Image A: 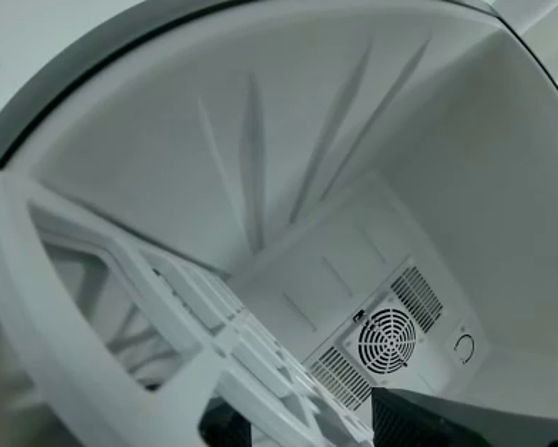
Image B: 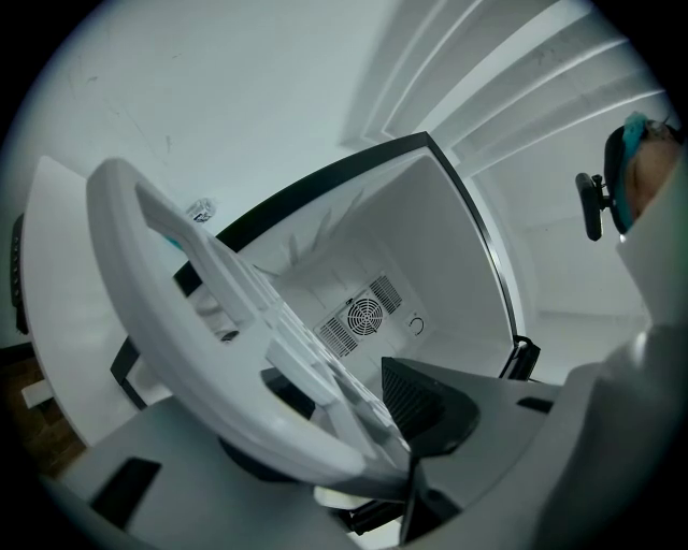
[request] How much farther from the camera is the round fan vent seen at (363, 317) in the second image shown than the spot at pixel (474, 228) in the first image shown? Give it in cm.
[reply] 16.7 cm
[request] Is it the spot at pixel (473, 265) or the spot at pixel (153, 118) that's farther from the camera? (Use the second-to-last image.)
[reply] the spot at pixel (473, 265)
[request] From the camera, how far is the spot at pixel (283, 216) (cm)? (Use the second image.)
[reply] 11.1 cm
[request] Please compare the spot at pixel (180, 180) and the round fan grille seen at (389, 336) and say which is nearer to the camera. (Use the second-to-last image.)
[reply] the spot at pixel (180, 180)
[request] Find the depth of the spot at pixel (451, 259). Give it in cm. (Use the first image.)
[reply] 22.7 cm
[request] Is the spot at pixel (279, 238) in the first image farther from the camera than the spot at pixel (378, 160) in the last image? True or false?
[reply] true
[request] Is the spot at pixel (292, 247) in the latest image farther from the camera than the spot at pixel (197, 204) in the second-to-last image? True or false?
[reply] true
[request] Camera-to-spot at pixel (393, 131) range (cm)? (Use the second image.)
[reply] 79.2 cm
